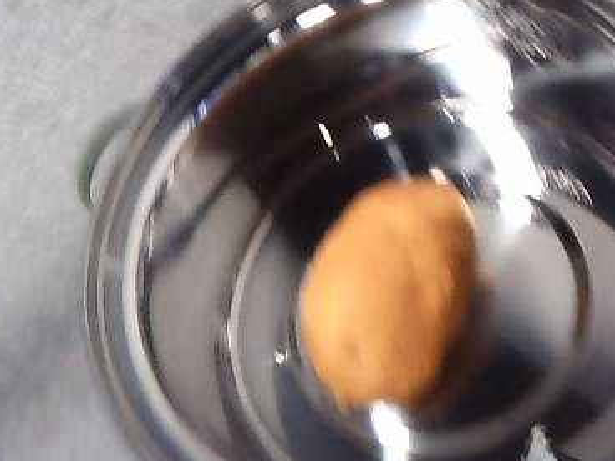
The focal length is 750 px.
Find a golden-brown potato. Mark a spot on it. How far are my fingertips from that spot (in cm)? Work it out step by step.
Where the fingertips would meet: at (260, 457), depth ≈ 13.4 cm
Golden-brown potato: at (390, 291), depth ≈ 27.7 cm
Ahead = object depth − fingertip depth = 27.7 − 13.4 = 14.3 cm
Right of the fingertips ≈ 4.8 cm
Down from the fingertips ≈ -3.3 cm
Straight-line distance = √(ahead² + right² + down²) = √(14.3² + 4.8² + (-3.3)²) = 15.4 cm
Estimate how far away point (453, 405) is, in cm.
32.2
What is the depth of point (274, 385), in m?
0.342
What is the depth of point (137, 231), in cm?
30.9
